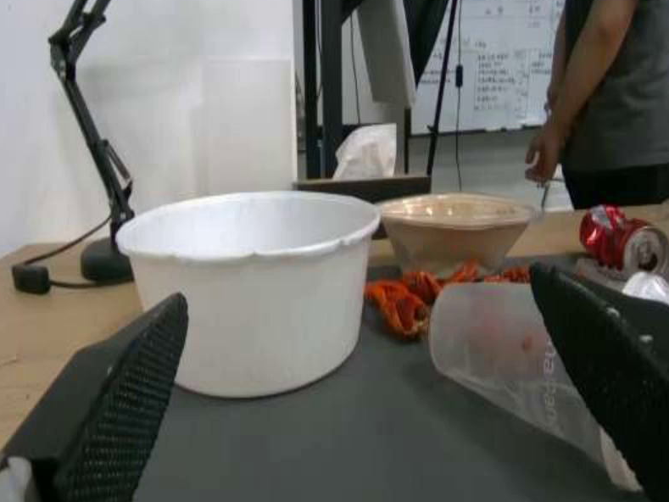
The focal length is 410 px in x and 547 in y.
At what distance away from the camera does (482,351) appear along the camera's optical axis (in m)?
0.277

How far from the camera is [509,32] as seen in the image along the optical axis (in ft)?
7.727

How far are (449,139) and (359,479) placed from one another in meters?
2.447

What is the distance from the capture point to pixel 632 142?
3.041 feet

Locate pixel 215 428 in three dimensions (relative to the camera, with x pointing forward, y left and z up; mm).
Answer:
(283, 83, -93)

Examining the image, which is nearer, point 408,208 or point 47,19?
point 408,208

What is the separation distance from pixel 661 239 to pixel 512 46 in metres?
2.166

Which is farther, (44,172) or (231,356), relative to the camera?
(44,172)

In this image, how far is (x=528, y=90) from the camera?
95.77 inches

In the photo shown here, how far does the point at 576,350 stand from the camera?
0.101 meters

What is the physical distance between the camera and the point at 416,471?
24.8cm

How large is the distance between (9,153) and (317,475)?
2.410 feet

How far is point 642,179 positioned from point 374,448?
3.180ft

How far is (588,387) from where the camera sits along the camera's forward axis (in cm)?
9.7

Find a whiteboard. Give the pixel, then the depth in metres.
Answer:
(508,39), 2.360 metres

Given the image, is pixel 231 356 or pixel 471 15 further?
pixel 471 15

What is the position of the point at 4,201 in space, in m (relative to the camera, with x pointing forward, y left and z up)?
(0.694, 0.576, 0.065)

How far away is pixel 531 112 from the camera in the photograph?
96.80 inches
